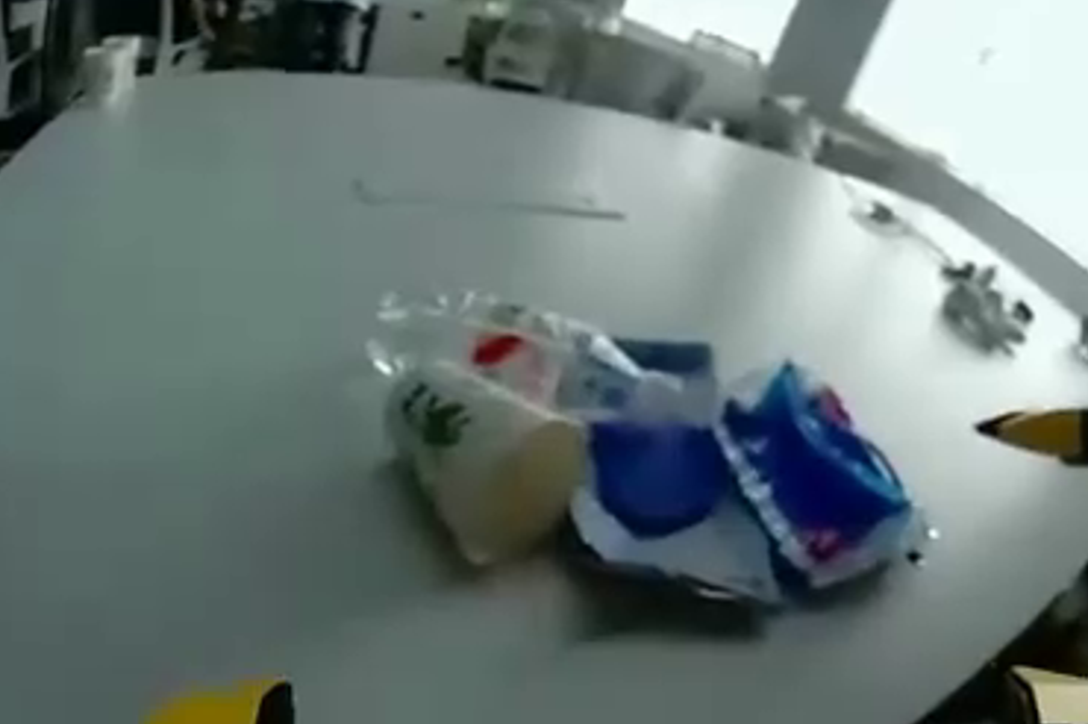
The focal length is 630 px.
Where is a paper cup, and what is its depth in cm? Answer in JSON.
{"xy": [498, 463], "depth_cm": 25.0}
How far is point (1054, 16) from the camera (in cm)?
171.4
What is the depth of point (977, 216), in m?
2.21
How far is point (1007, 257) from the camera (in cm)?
214.8
